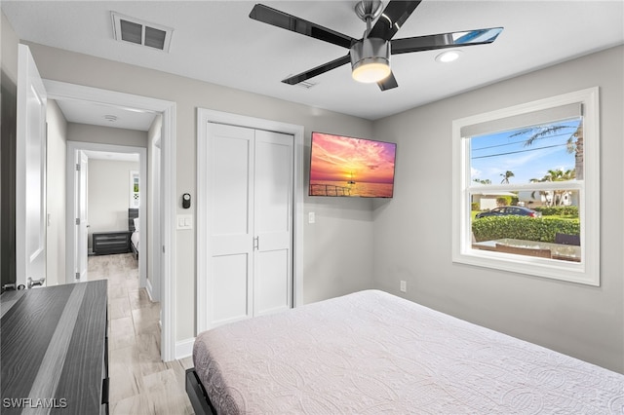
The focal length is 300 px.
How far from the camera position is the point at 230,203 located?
2.97m

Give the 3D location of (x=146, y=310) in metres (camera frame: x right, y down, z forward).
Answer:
(-2.08, 1.29, 3.81)

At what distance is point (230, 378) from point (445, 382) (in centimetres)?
91

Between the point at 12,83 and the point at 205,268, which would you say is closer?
the point at 12,83

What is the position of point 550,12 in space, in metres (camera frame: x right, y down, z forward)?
(1.36, -1.12, 1.73)

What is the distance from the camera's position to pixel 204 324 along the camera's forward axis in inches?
110

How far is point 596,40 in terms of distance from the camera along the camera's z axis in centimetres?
201

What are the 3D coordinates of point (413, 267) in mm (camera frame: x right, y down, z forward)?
(1164, 685, 3467)

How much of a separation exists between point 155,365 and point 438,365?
2.29 meters

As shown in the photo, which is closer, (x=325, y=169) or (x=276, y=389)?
(x=276, y=389)

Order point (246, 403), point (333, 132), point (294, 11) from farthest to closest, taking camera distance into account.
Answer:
point (333, 132), point (294, 11), point (246, 403)

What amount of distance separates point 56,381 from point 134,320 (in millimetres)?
3173

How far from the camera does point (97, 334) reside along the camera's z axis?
1.02 meters

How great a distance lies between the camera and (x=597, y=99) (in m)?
2.16

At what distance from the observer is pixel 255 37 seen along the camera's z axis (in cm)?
203

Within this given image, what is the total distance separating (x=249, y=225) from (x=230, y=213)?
0.75ft

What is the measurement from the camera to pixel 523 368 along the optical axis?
136cm

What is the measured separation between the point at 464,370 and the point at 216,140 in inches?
102

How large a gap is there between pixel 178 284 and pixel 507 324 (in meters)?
2.90

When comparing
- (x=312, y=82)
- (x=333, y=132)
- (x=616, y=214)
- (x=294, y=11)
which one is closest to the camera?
(x=294, y=11)

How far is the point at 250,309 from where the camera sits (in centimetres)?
312

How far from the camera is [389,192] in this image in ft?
11.7
